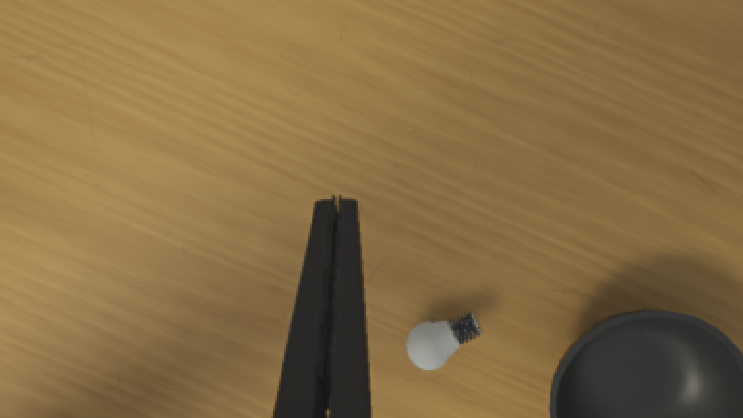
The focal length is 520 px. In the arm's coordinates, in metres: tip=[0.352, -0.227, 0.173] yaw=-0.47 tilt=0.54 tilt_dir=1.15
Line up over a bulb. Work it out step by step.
Bulb: at (442, 339)
Spot straight below the gripper: (370, 125)
Gap right in the picture ≈ 0.028 m
Gap up in the picture ≈ -0.093 m
Picture right, in the arm's axes = (cos(yaw), sin(yaw)) = (cos(-0.47), sin(-0.47)) = (0.892, -0.453)
Picture up, in the arm's axes = (-sin(yaw), cos(yaw)) = (0.453, 0.892)
Move = gap right × picture right + gap up × picture up = 0.028 × (0.892, -0.453) + (-0.093) × (0.453, 0.892) = (-0.017, -0.096) m
Target = tip + move = (0.352, -0.227) + (-0.017, -0.096) = (0.335, -0.323) m
Distance to move = √((-0.017)² + (-0.096)²) = 0.097 m
Lined up before moving (within 0.02 m)? 0.097 ≥ 0.02, so no
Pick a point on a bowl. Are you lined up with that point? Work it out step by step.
Bowl: at (651, 399)
Spot straight below the gripper: (370, 125)
Gap right in the picture ≈ 0.126 m
Gap up in the picture ≈ -0.132 m
Picture right, in the arm's axes = (cos(yaw), sin(yaw)) = (cos(-0.47), sin(-0.47)) = (0.892, -0.453)
Picture up, in the arm's axes = (-sin(yaw), cos(yaw)) = (0.453, 0.892)
Move = gap right × picture right + gap up × picture up = 0.126 × (0.892, -0.453) + (-0.132) × (0.453, 0.892) = (0.053, -0.175) m
Target = tip + move = (0.352, -0.227) + (0.053, -0.175) = (0.405, -0.402) m
Distance to move = √(0.053² + (-0.175)²) = 0.183 m
Lined up (within 0.02 m)? 0.183 ≥ 0.02, so no
